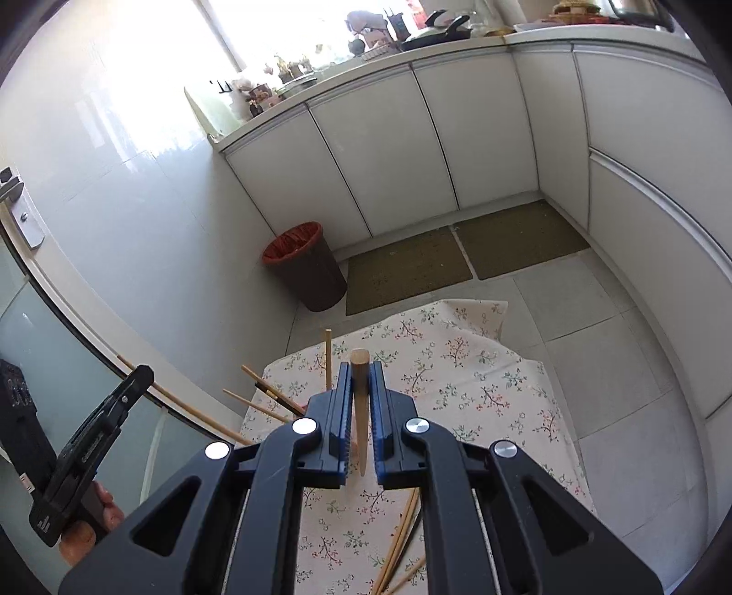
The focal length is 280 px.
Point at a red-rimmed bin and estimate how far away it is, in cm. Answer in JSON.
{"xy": [301, 256], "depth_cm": 97.4}
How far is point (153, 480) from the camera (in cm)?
32.2
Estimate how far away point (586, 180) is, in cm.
61.8
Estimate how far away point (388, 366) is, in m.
0.524
